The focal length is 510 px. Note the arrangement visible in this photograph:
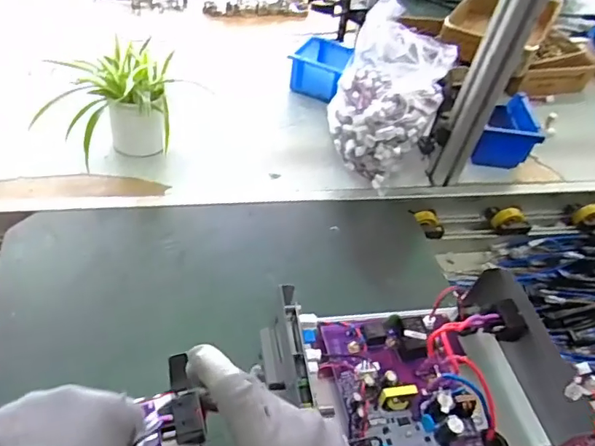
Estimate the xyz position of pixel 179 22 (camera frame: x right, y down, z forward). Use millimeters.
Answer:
(-318, -524, 1364)

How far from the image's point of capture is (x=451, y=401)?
395 millimetres

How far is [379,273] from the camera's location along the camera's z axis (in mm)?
711

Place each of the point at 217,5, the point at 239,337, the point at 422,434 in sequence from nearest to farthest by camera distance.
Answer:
the point at 422,434, the point at 239,337, the point at 217,5

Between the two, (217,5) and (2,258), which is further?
(217,5)

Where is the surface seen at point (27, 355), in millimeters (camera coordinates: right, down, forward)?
(-312, 153, 546)

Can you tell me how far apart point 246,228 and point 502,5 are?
0.426 m

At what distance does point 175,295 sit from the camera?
0.627 m

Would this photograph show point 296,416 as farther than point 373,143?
No

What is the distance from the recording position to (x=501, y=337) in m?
0.448

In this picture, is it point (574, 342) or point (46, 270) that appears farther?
point (574, 342)

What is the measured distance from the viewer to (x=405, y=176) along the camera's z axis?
91.3 cm

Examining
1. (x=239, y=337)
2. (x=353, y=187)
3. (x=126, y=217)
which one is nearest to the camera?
(x=239, y=337)

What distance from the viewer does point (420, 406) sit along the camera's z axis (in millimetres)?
421

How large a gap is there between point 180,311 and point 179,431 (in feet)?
0.966

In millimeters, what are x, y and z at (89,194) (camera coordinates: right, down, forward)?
(-316, -42, 746)

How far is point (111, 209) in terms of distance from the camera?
2.451ft

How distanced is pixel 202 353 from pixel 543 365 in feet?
0.924

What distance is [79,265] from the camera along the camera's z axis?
2.081 ft

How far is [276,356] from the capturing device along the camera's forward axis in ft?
1.466

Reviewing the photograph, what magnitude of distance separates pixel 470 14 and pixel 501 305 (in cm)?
94.8

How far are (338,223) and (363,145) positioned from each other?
0.130m

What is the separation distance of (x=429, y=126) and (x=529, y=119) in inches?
6.57
